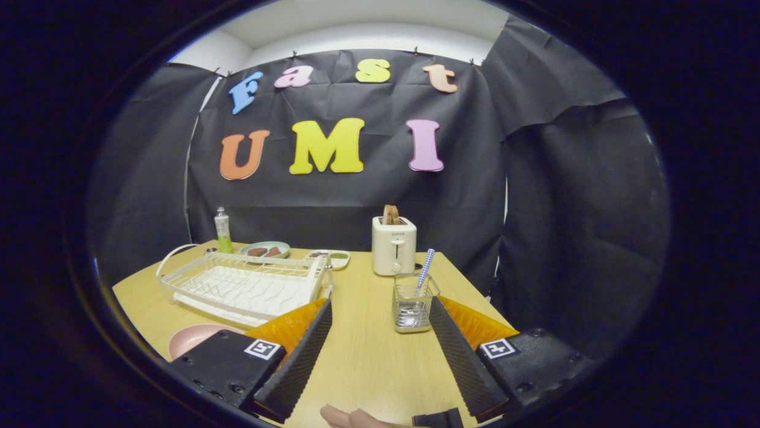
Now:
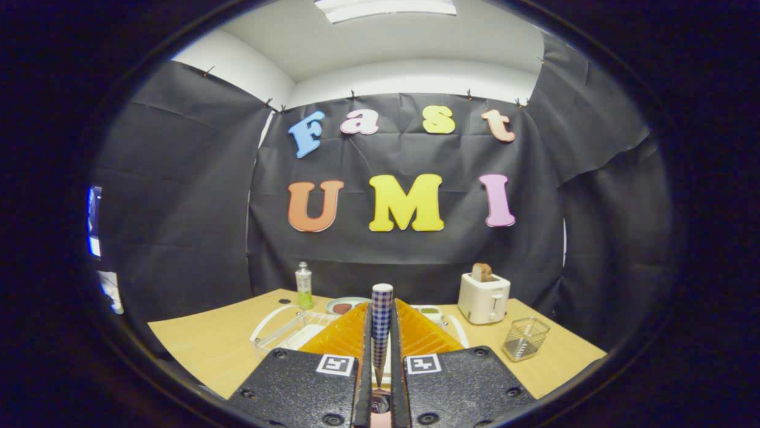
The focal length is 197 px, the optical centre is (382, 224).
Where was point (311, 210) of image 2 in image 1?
[239, 159]
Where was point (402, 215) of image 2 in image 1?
[321, 157]
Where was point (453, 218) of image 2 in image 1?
[374, 160]
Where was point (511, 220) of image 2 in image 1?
[439, 166]
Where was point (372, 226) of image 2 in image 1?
[292, 170]
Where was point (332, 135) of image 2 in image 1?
[266, 90]
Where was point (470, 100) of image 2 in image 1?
[415, 55]
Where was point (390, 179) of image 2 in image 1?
[312, 124]
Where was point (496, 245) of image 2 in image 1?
[422, 191]
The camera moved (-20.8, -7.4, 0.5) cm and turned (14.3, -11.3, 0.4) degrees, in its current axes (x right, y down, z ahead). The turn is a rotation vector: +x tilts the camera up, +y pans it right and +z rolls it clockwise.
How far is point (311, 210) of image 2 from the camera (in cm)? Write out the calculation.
Same point in image 1: (239, 159)
Lens distortion: too large to triangulate
Depth by eye: about 96.7 cm
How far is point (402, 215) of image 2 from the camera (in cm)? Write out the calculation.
Same point in image 1: (321, 157)
Lens distortion: too large to triangulate
Depth by eye: about 91.2 cm
